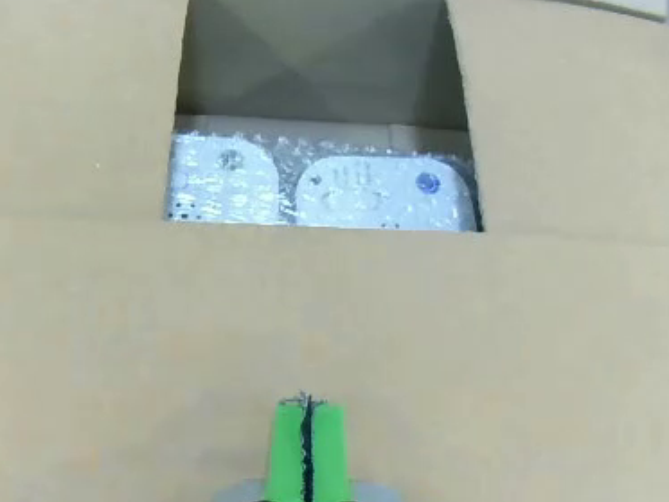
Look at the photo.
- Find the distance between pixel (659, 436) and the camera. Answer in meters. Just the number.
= 0.164
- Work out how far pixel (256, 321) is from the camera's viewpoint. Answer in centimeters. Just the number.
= 16.5
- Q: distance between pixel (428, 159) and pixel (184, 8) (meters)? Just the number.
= 0.113
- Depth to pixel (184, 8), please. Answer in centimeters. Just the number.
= 23.8
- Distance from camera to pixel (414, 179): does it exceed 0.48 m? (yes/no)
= no
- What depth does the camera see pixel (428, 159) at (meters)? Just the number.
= 0.254
